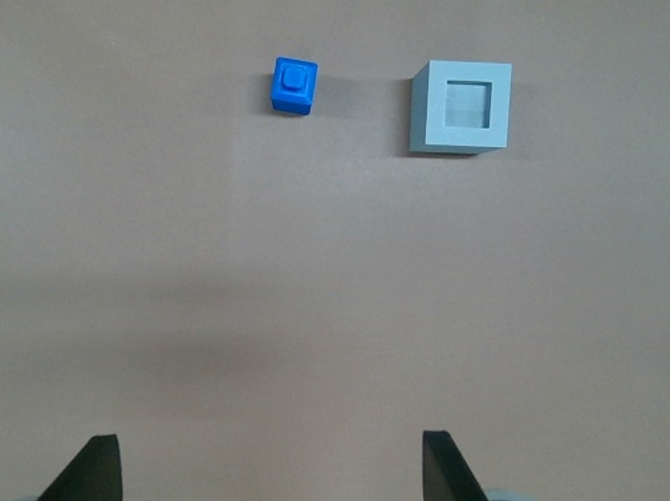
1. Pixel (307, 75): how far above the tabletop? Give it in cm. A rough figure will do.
6 cm
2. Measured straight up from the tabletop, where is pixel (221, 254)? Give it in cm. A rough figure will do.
0 cm
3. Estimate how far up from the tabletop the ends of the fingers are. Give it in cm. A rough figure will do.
49 cm
